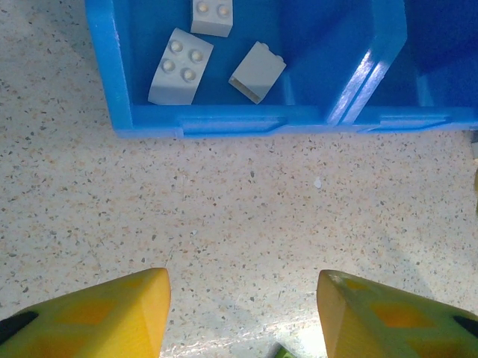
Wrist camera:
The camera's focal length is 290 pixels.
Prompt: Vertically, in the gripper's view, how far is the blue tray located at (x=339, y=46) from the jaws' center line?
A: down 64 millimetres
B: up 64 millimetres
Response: B: up 64 millimetres

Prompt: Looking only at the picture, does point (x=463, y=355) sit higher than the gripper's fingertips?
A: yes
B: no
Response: B: no

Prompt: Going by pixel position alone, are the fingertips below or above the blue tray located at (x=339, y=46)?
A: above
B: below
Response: B: below

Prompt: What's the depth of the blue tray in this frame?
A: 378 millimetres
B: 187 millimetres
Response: B: 187 millimetres

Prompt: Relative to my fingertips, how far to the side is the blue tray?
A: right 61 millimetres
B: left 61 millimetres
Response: A: right 61 millimetres

